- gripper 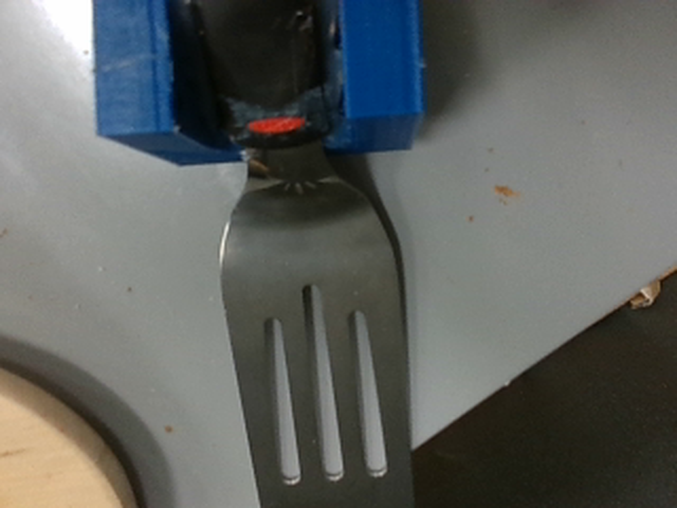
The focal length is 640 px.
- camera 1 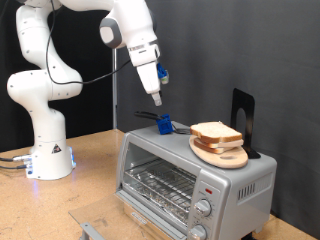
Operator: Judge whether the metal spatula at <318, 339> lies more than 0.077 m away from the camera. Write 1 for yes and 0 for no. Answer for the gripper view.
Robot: 1
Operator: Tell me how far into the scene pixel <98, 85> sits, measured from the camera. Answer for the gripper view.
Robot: About 0.098 m from the camera.
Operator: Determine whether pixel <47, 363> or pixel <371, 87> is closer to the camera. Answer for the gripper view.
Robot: Pixel <371, 87>, it seems.
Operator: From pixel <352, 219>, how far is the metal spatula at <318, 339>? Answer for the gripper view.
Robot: That's roughly 0.033 m.
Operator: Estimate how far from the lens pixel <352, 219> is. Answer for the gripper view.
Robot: Its depth is about 0.147 m.
